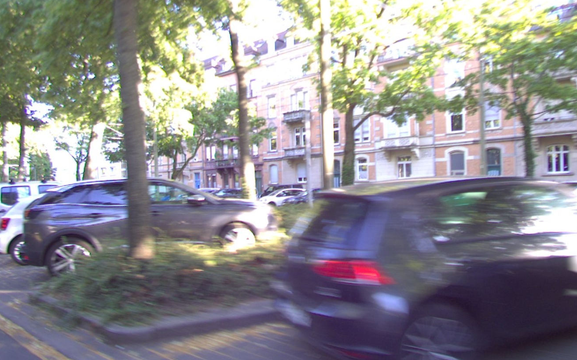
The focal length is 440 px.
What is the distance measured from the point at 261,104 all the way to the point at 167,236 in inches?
1811

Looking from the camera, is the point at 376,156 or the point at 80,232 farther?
the point at 376,156

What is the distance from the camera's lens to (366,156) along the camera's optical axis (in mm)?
41619

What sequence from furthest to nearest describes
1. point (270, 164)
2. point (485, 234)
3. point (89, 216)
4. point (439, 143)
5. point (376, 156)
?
point (270, 164) > point (376, 156) > point (439, 143) > point (89, 216) > point (485, 234)

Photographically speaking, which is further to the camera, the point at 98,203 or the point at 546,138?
the point at 546,138

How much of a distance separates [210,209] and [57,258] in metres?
2.48

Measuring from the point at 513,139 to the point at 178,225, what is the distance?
31.1m

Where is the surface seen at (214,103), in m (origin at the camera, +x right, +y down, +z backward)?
(-6.07, -6.21, -37.16)

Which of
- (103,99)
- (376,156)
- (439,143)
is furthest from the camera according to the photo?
(376,156)

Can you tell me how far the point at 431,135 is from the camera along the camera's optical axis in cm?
3686

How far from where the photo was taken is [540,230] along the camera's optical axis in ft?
10.4

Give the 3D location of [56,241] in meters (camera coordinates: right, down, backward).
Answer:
(-3.66, 0.96, -7.26)

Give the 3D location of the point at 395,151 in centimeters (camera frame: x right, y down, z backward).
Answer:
(979, -249, -3933)

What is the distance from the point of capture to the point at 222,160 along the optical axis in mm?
55163

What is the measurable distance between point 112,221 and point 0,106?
22.8 metres

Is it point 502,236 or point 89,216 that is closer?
point 502,236

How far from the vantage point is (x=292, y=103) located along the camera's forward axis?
48.3 m

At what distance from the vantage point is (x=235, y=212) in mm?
8015

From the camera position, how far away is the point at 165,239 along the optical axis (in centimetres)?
565

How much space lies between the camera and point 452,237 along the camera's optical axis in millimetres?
2928

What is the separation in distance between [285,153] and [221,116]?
9.00m

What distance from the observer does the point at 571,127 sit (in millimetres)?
28763

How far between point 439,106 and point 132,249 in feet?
68.0
